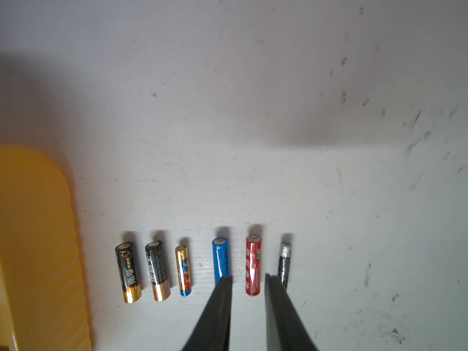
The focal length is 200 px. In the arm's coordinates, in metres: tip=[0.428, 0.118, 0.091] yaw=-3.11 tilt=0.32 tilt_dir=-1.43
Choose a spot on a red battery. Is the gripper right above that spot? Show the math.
Red battery: pixel (254, 239)
Going straight down, the gripper lands at: (248, 223)
Offset right in the picture ≈ 0.006 m
Offset up in the picture ≈ -0.009 m
Picture right, in the arm's axes = (cos(yaw), sin(yaw)) = (cos(-3.11), sin(-3.11)) = (-1.000, -0.032)
Picture up, in the arm's axes = (-sin(yaw), cos(yaw)) = (0.032, -1.000)
Move = offset right × picture right + offset up × picture up = 0.006 × (-1.000, -0.032) + (-0.009) × (0.032, -1.000) = (-0.006, 0.009) m
Goal = tip + move = (0.428, 0.118) + (-0.006, 0.009) = (0.422, 0.127) m
Distance to move = √((-0.006)² + 0.009²) = 0.011 m
Lined up (within 0.02 m)? 0.011 < 0.02, so yes
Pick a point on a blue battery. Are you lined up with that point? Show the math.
Blue battery: pixel (221, 242)
Going straight down, the gripper lands at: (248, 223)
Offset right in the picture ≈ -0.022 m
Offset up in the picture ≈ -0.011 m
Picture right, in the arm's axes = (cos(yaw), sin(yaw)) = (cos(-3.11), sin(-3.11)) = (-1.000, -0.032)
Picture up, in the arm's axes = (-sin(yaw), cos(yaw)) = (0.032, -1.000)
Move = offset right × picture right + offset up × picture up = -0.022 × (-1.000, -0.032) + (-0.011) × (0.032, -1.000) = (0.022, 0.012) m
Goal = tip + move = (0.428, 0.118) + (0.022, 0.012) = (0.450, 0.130) m
Distance to move = √(0.022² + 0.012²) = 0.025 m
Lined up (within 0.02 m)? 0.025 ≥ 0.02, so no
